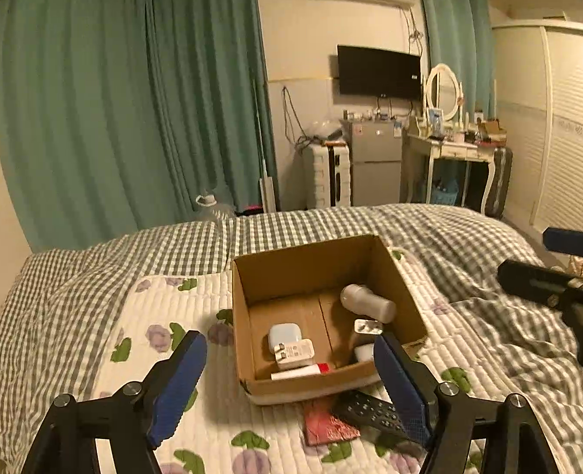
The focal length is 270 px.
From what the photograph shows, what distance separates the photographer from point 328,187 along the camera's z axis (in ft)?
6.176

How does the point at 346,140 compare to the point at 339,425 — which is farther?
the point at 346,140

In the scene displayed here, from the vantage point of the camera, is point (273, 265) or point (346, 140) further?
point (346, 140)

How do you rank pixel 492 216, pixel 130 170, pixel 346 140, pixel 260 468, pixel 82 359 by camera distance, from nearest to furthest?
pixel 260 468, pixel 82 359, pixel 130 170, pixel 346 140, pixel 492 216

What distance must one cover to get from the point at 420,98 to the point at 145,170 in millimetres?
2291

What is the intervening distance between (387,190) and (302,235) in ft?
5.241

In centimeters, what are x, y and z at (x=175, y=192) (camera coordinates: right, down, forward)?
(-101.1, -41.2, 217.3)

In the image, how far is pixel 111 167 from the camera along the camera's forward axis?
1.215 metres

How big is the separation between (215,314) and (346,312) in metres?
0.217

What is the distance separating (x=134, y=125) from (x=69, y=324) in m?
1.687

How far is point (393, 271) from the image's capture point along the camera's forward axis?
13.84 inches

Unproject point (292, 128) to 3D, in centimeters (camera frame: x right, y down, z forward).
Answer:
(0.8, -89.6, 207.9)

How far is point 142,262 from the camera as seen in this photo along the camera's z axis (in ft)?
1.594

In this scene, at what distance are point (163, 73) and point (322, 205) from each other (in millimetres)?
1751

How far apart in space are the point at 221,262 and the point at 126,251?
0.256 m

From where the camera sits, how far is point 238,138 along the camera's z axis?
6.985 feet

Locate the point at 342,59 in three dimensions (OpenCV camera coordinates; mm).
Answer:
(398, -1423, 1752)

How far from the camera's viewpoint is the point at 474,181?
210.1cm

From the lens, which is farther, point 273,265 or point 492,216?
point 492,216

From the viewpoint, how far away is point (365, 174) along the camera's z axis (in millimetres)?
1881

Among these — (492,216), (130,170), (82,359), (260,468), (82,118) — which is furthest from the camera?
(492,216)

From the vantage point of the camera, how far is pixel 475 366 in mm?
266

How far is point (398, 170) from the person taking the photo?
1.907 meters
